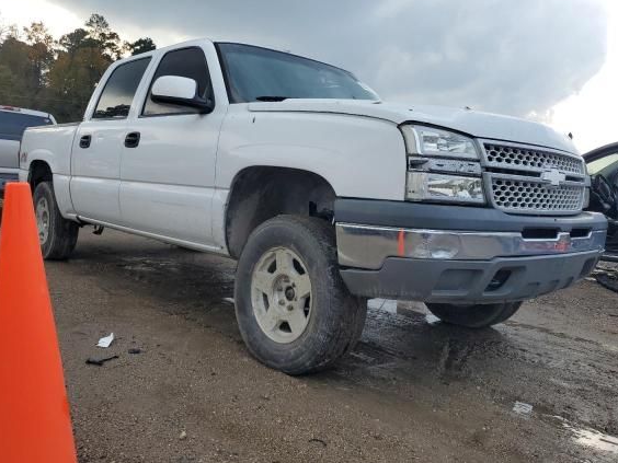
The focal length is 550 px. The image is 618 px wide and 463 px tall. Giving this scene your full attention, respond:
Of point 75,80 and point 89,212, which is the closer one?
point 89,212

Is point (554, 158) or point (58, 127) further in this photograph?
point (58, 127)

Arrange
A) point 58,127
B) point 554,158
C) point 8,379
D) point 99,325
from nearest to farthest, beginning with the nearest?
point 8,379 → point 554,158 → point 99,325 → point 58,127

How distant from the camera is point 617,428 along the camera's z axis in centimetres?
287

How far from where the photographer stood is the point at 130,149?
4.35m

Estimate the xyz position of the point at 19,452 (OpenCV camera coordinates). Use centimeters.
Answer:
(-94, 72, 180)

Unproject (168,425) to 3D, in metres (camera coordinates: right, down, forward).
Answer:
(-0.64, 0.87, 2.50)

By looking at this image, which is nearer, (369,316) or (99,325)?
(99,325)

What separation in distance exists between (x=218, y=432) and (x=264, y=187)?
1646 millimetres

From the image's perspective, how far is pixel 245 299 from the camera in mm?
3378

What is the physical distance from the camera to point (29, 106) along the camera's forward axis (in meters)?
47.5

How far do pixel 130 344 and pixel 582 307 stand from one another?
14.7 ft

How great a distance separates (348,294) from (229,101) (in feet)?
5.17

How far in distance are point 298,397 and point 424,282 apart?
2.95 feet

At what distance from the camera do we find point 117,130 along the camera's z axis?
4.62m

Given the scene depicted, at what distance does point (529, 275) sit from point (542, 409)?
2.61 ft

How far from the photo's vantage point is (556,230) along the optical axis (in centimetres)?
298

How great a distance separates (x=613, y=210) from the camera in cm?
684

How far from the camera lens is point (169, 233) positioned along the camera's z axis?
13.3ft

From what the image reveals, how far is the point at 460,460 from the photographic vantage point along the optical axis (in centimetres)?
238

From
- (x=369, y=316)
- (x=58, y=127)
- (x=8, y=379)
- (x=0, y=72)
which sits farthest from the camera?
(x=0, y=72)

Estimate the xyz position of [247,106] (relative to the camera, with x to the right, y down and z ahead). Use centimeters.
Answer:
(-38, -78, 343)

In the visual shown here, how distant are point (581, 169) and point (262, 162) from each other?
6.56 ft
